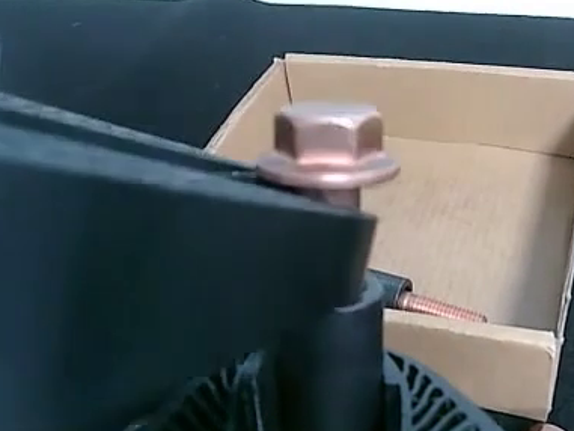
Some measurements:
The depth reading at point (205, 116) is 38.7 cm.
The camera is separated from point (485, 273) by 26.0 cm.
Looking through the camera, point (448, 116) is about 31.4 cm away.
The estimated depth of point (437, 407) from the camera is 10.8 cm.
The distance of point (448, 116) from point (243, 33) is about 18.3 cm.
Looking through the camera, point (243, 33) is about 44.9 cm away.
